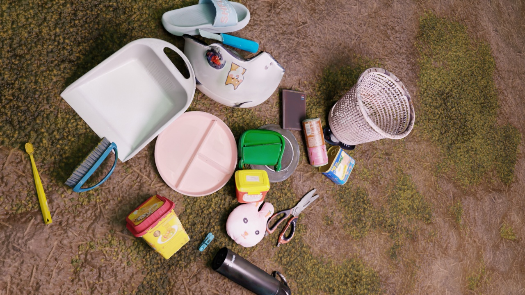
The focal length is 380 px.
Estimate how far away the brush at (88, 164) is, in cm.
88.9
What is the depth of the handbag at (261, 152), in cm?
106.8
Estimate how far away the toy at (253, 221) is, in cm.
106.9
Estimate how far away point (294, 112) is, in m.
1.158
